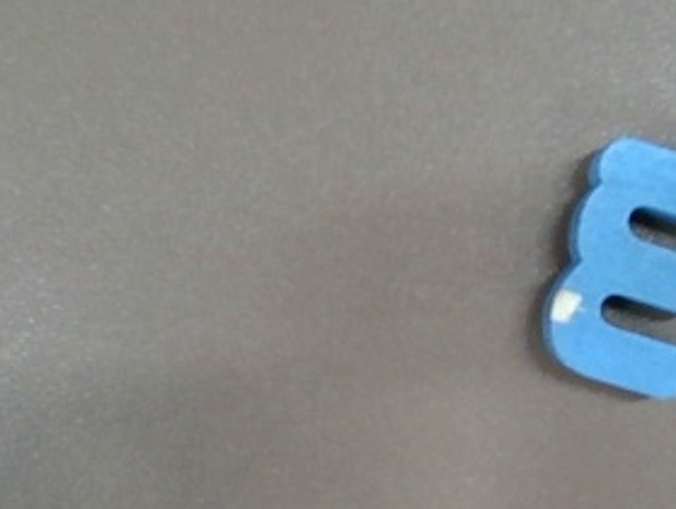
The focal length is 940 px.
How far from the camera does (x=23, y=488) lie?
0.15 m

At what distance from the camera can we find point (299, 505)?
14.9 cm

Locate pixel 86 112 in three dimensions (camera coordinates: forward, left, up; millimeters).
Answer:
(153, 39, 21)

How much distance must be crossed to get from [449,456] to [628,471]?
0.03m

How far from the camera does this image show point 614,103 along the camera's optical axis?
0.15 m

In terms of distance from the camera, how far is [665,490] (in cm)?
14.7

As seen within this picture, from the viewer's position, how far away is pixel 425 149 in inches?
5.94

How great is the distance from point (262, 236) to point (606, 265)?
0.175 feet

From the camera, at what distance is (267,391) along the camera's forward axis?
5.91 inches

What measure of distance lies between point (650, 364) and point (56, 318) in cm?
9.3

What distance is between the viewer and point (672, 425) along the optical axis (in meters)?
0.15

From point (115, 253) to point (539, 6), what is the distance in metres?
0.08

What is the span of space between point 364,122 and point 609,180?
3.9 cm

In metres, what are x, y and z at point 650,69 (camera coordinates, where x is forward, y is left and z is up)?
(0.150, -0.049, 0.029)

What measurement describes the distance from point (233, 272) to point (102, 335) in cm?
2.3

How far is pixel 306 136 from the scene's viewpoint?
0.15 meters

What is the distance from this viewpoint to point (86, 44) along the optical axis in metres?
0.15

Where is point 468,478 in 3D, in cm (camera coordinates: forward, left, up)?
(14.8, -2.1, -3.6)
